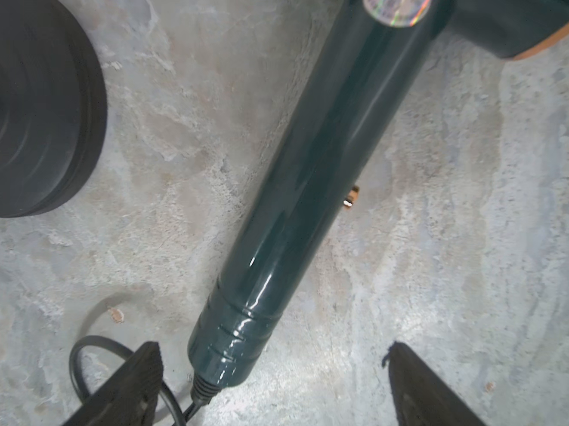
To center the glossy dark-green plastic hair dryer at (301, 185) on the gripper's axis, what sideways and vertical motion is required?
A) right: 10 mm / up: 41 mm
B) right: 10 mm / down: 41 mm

A

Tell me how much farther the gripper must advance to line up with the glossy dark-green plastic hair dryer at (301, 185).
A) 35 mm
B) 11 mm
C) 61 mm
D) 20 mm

A

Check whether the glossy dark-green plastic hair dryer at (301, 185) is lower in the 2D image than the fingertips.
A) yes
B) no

B

